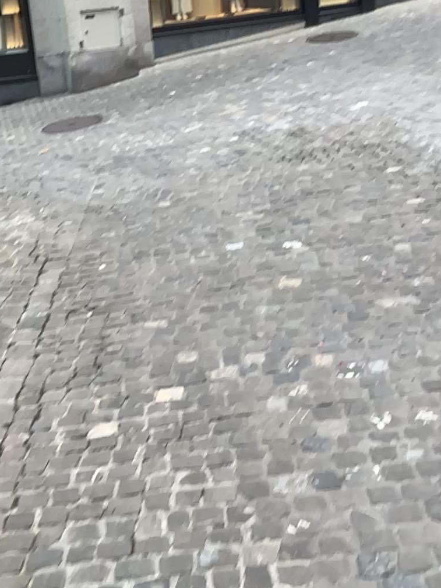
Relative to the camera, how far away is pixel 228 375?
3622mm

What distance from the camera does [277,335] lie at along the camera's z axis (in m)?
3.93

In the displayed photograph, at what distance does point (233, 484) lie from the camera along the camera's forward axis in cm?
289

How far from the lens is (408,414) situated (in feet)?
10.3

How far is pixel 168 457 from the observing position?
3082 mm

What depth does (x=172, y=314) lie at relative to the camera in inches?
171

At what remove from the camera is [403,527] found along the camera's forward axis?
2.57 m

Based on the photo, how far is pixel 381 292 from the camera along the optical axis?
4.26 m

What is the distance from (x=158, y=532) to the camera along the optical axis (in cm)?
269
